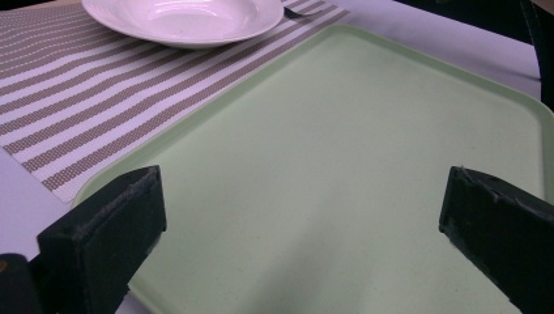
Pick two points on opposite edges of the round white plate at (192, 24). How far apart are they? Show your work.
True size ~ 16.4 cm
Edge pixels: (103, 24), (276, 24)
Size in pixels = 276 - 103 = 173 px
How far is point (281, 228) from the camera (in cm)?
17.9
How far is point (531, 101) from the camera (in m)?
0.306
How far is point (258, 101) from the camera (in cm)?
26.0
